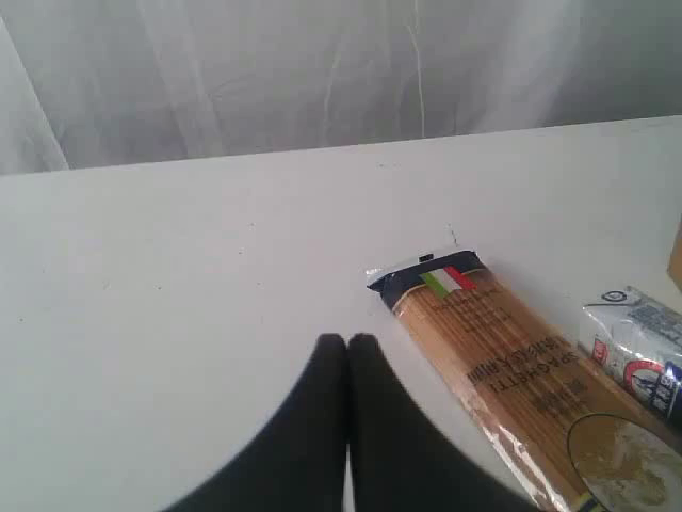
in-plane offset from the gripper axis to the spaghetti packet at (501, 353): 4 inches to the right, 5 inches down
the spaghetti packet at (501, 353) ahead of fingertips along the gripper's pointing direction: 7 inches
